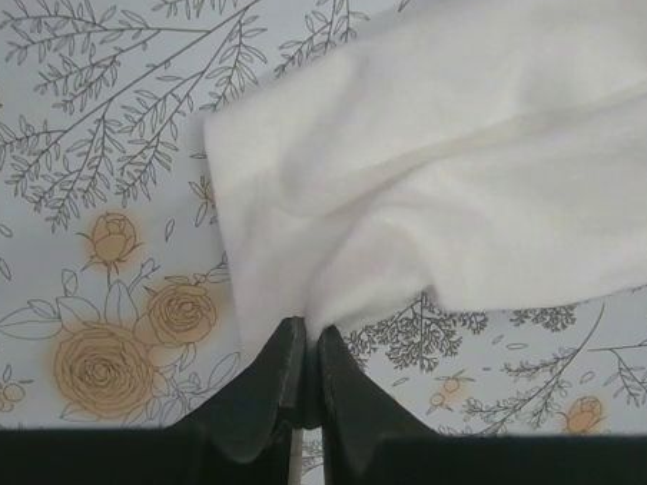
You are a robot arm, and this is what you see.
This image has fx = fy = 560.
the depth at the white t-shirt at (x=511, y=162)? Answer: The white t-shirt at (x=511, y=162) sits about 0.20 metres away.
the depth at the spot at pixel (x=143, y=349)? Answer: The spot at pixel (x=143, y=349) sits about 0.22 metres away.
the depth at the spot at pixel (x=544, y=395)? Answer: The spot at pixel (x=544, y=395) sits about 0.25 metres away.
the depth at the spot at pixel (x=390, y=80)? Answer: The spot at pixel (x=390, y=80) sits about 0.19 metres away.
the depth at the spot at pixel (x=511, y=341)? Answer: The spot at pixel (x=511, y=341) sits about 0.24 metres away.
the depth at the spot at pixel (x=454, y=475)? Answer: The spot at pixel (x=454, y=475) sits about 0.03 metres away.
